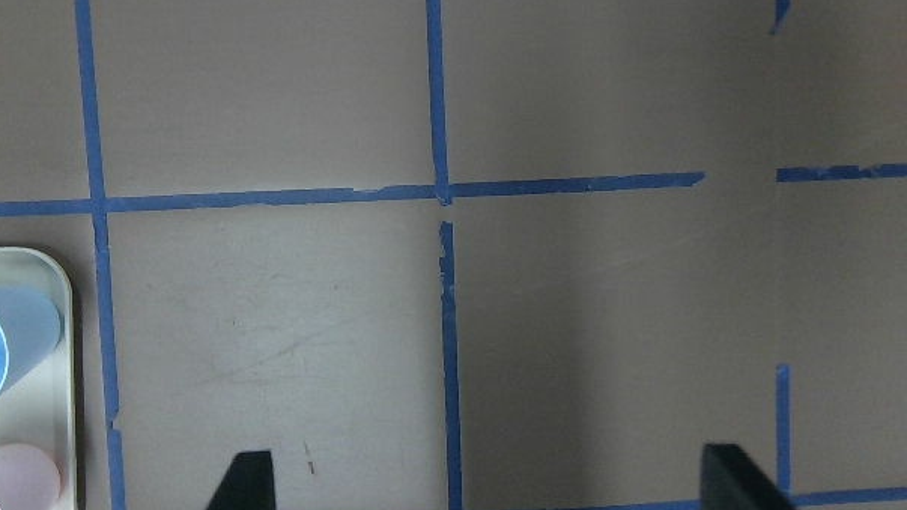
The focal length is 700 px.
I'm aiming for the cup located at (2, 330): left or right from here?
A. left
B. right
A.
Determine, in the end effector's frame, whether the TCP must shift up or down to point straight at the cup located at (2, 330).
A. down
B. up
A.
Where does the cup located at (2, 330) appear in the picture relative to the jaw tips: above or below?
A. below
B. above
B.
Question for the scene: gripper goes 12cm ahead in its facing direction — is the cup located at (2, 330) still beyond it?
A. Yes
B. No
A.
